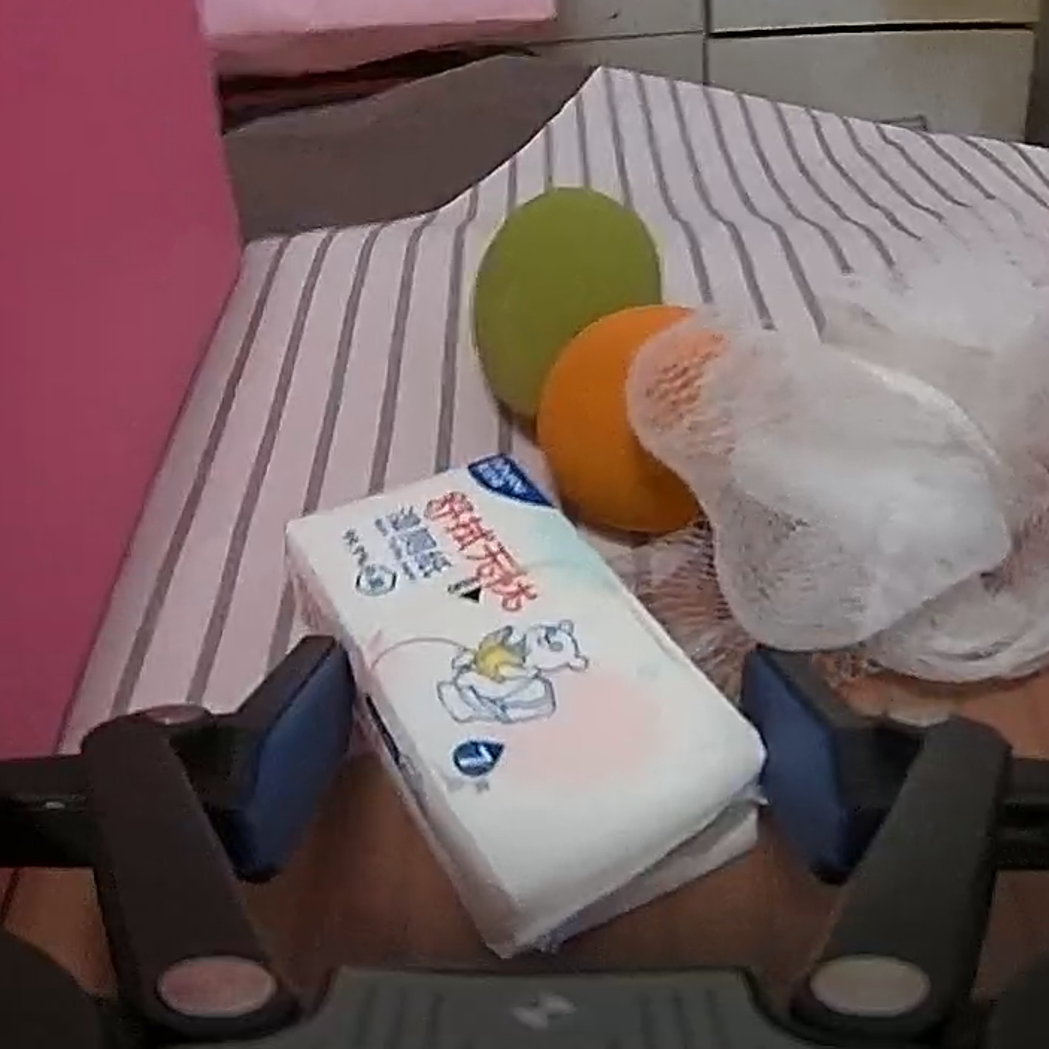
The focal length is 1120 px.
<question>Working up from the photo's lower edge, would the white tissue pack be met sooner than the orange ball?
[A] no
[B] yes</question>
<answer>[B]</answer>
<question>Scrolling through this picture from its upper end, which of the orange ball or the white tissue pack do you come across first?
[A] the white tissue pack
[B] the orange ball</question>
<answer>[B]</answer>
